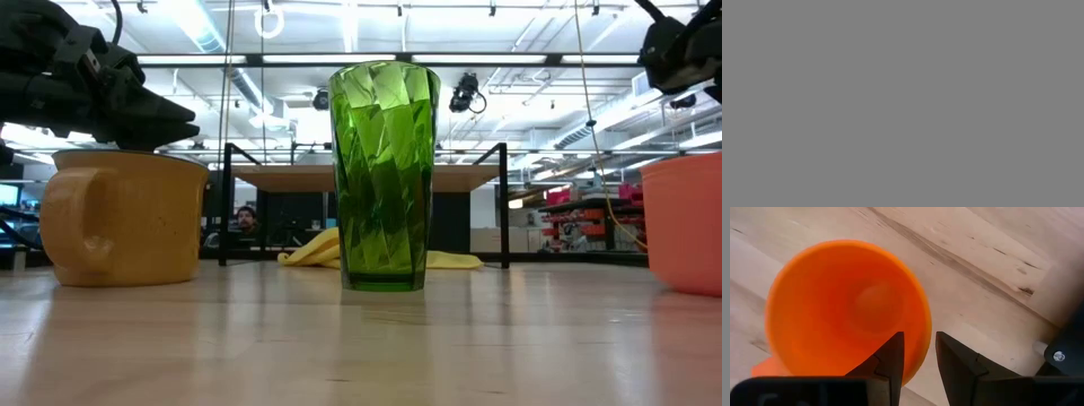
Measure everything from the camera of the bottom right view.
**What's the left-right separation from the fingertips to the small orange mug @ (841, 312)? Roughly is fine. Tell me briefly.**
Maybe 70 mm left.

**Along the approach direction, how far is the small orange mug @ (841, 312) past the fingertips? Roughly is fine. Tell me briefly.**
Something like 59 mm.

